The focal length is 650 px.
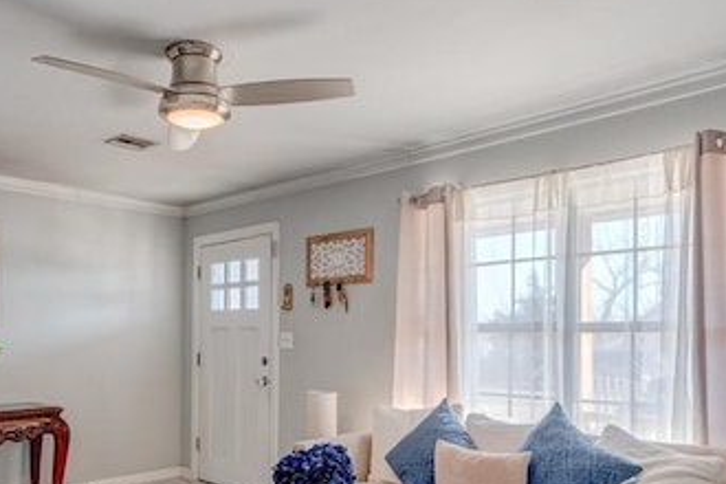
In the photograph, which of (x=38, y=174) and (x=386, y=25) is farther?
(x=38, y=174)

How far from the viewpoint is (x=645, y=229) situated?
328 centimetres

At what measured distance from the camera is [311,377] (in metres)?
4.63

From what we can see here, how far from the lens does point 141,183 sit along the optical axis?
485 centimetres

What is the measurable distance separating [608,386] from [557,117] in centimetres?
139

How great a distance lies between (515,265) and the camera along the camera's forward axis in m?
3.69

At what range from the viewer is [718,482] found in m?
2.62

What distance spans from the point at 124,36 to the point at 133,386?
3439 millimetres

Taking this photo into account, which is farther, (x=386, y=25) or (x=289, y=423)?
(x=289, y=423)

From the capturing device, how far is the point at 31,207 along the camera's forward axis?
15.5 feet

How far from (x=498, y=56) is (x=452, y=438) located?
5.90 ft

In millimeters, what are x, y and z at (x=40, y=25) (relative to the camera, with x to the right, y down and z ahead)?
(-1209, -798, 2453)

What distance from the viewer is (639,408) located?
3.17 metres

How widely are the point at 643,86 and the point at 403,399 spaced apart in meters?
2.05

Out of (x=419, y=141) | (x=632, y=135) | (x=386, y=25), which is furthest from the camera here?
(x=419, y=141)

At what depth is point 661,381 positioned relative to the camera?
123 inches

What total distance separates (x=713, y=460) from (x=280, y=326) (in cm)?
303

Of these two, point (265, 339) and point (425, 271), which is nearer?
point (425, 271)

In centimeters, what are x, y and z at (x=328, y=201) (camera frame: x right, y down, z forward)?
(-26, -27, 470)

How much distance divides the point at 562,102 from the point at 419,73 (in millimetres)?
837

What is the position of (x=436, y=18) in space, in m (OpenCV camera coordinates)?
(0.26, -0.80, 2.59)

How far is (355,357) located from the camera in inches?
172

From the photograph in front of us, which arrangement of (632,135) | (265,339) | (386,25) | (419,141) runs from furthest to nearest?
(265,339), (419,141), (632,135), (386,25)
